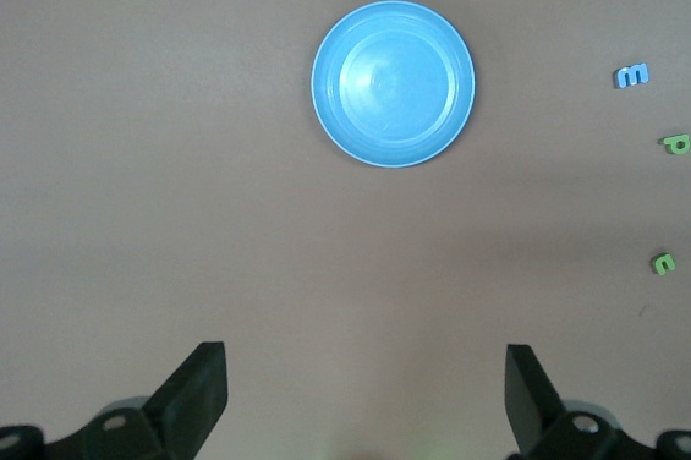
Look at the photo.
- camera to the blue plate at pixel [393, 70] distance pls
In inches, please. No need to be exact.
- roughly 23 inches
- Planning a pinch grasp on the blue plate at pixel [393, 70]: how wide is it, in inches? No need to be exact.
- roughly 8 inches
